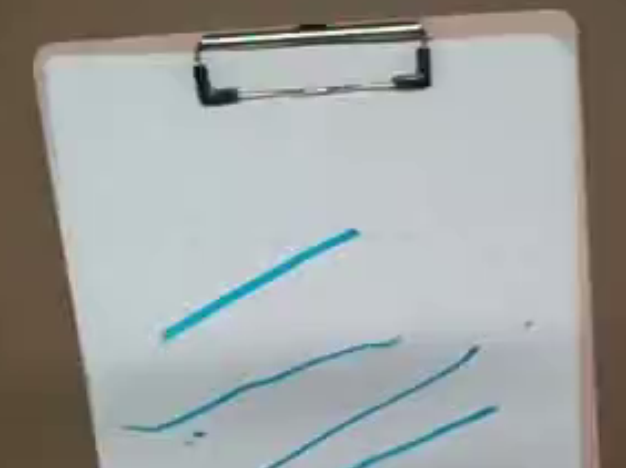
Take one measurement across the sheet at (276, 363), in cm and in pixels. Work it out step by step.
Real size: about 22.0 cm
Edge pixels: (86, 374), (591, 346)
Size in the image = sqrt((591 - 86)^2 + (374 - 346)^2) = 506 px
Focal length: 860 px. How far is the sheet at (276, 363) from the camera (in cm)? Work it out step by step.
Distance = focal length * real size / size in the image = 860 * 22.0 / 506 = 37.4 cm
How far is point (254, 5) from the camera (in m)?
0.346
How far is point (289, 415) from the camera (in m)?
0.377
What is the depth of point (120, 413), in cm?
36.8
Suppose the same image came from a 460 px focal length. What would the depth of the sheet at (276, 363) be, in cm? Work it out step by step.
Distance = focal length * real size / size in the image = 460 * 22.0 / 506 = 20.0 cm
